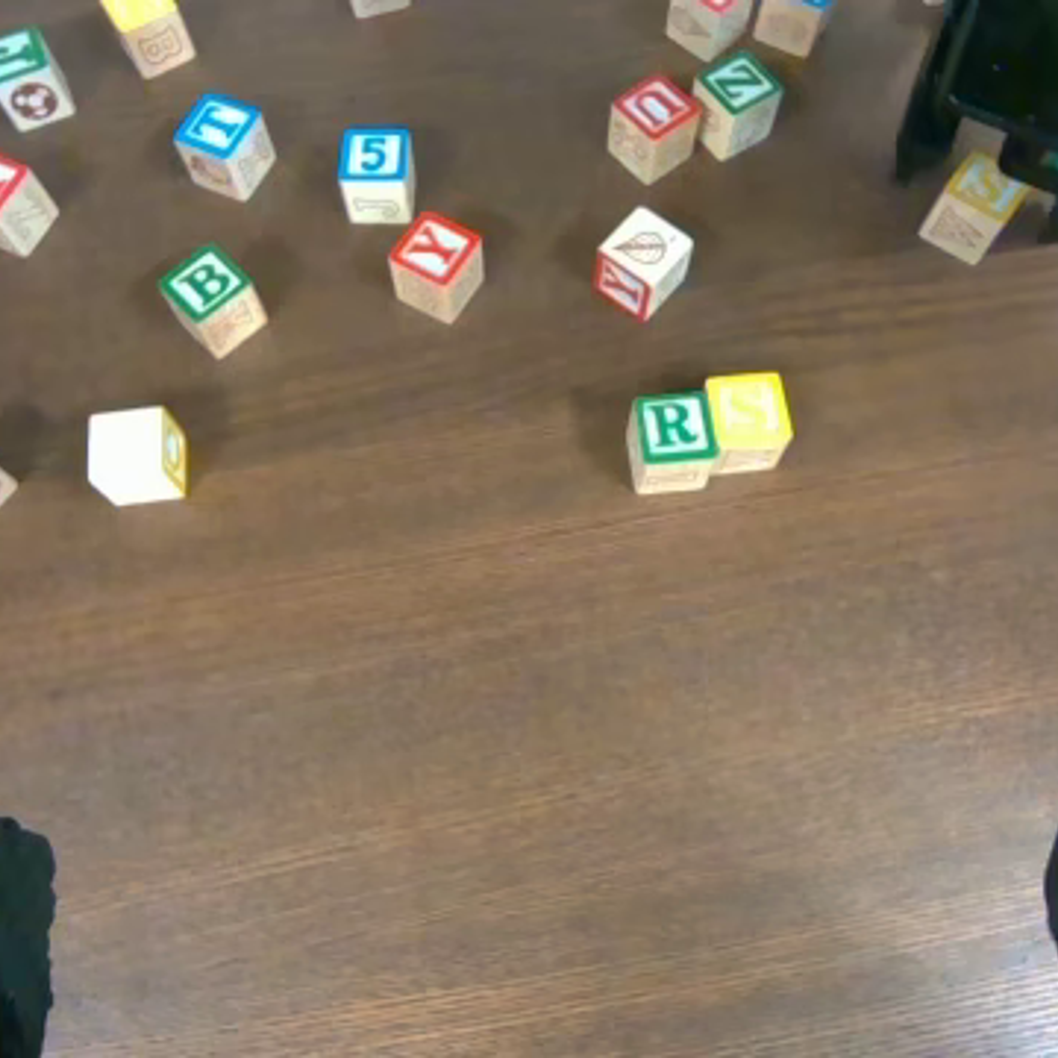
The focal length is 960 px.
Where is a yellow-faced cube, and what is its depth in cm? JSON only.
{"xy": [750, 421], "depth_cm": 38.1}
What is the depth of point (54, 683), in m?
0.378
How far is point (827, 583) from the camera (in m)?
0.389
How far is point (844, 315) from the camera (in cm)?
43.0
